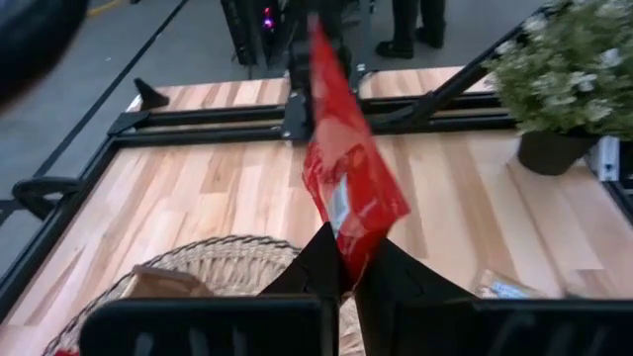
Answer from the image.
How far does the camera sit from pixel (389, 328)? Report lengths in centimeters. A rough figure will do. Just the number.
6
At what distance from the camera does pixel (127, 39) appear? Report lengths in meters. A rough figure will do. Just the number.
2.79
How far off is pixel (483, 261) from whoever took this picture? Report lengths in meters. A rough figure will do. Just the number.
0.35
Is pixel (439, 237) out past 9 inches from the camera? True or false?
True
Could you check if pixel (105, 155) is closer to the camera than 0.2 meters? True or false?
False
